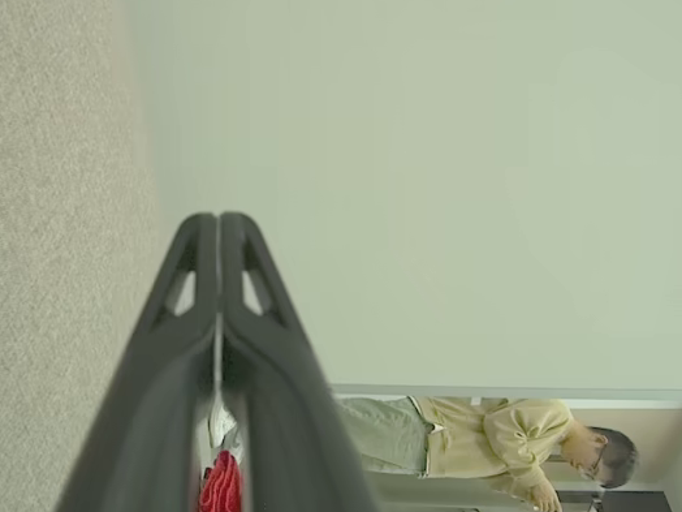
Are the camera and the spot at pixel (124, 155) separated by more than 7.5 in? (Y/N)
Y.
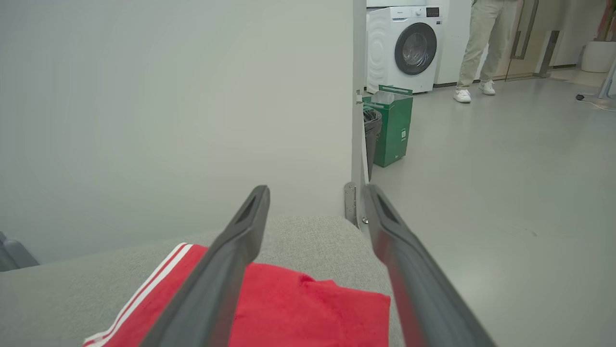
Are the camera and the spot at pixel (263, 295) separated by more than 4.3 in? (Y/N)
Y.
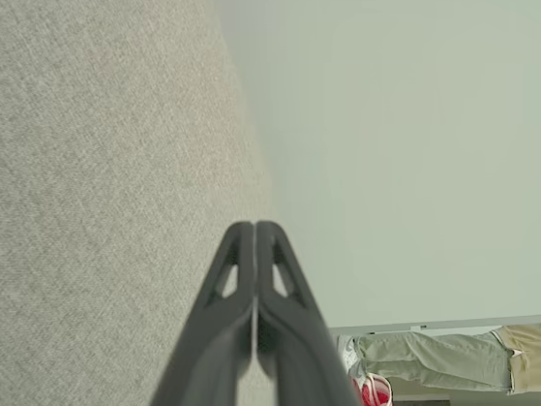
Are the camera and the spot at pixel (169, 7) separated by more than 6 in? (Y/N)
Y.
